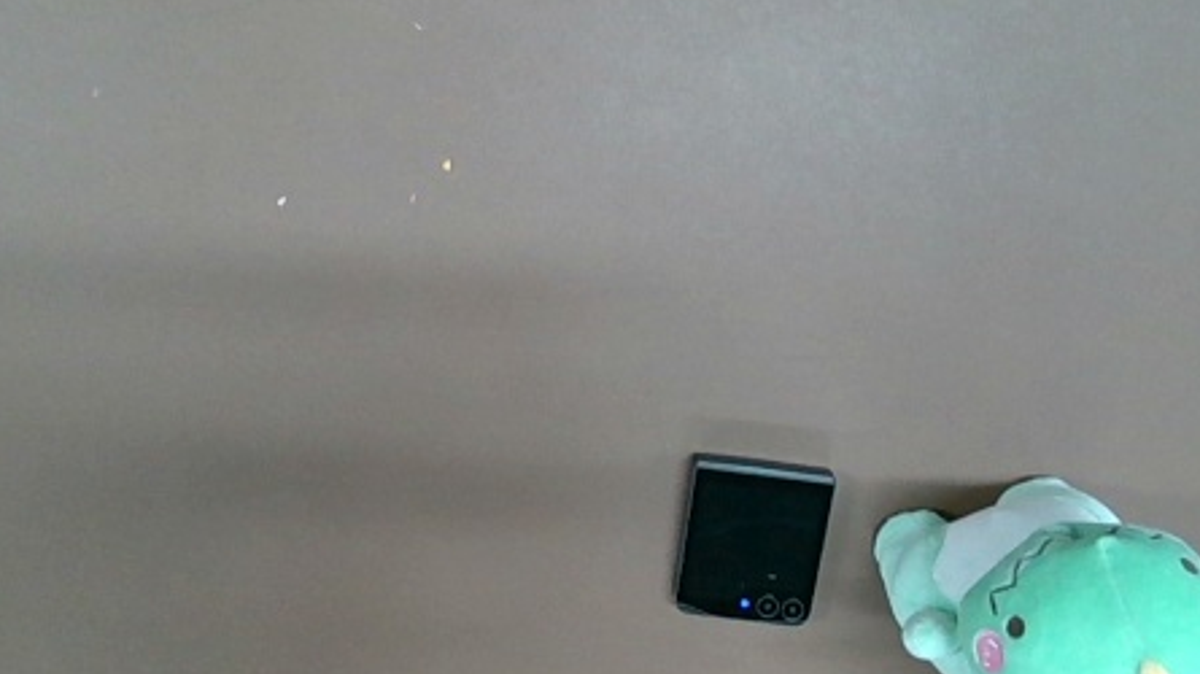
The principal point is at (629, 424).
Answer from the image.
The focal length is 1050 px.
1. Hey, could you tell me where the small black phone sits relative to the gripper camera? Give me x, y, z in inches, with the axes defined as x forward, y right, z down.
(20.8, 2.5, 2.3)
